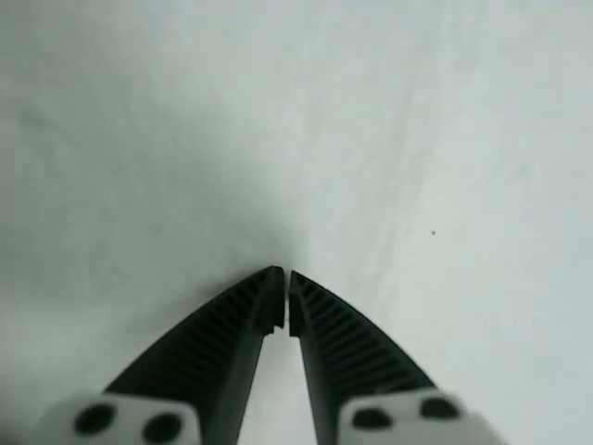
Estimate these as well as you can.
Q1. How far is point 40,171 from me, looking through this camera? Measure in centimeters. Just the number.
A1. 11.1

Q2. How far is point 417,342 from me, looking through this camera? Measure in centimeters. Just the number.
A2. 13.3

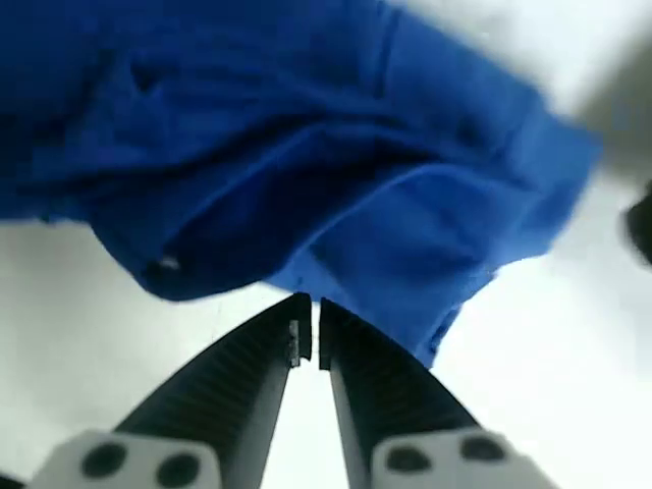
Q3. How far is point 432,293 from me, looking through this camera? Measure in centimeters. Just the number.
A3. 16.7

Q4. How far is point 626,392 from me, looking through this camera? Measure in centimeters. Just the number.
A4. 20.1

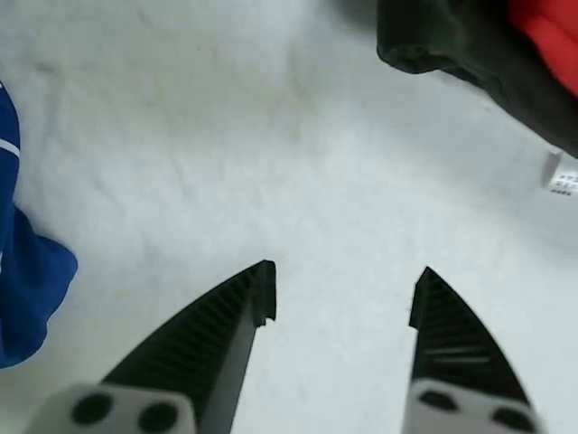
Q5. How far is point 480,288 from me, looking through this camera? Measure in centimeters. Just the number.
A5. 19.4

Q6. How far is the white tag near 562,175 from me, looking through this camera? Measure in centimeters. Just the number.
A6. 17.5

